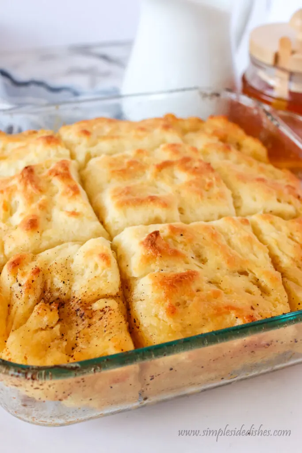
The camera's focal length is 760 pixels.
Under 50 centimeters from the camera, the square cut biscuit near (195, 278)? Answer in JSON.
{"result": true}
Under 90 centimeters from the camera, pixel (45, 205)? Answer in JSON.
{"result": true}
Under 80 centimeters from the camera, pixel (174, 72)? Answer in JSON.
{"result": true}
